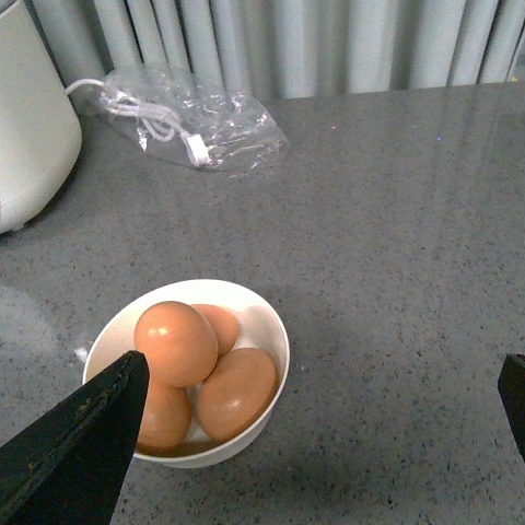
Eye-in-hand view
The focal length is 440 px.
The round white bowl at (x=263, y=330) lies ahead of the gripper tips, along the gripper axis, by 0.145 metres.
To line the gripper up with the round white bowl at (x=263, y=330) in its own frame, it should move 0.019 metres left and 0.104 metres down.
